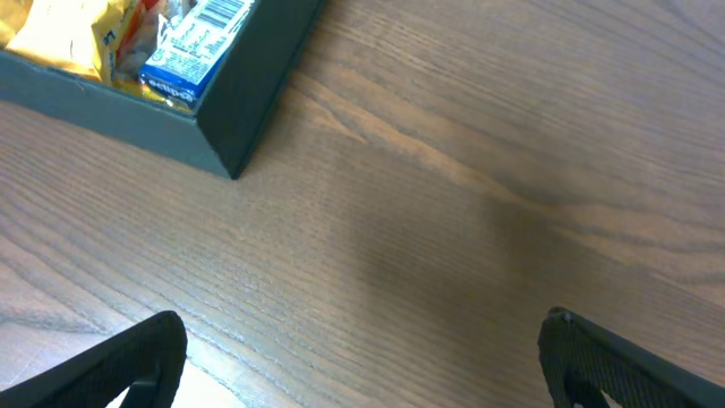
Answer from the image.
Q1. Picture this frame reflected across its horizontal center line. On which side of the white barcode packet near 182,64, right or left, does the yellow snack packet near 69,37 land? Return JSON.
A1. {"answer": "left"}

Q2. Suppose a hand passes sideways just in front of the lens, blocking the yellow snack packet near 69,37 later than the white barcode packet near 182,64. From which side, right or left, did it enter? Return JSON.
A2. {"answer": "right"}

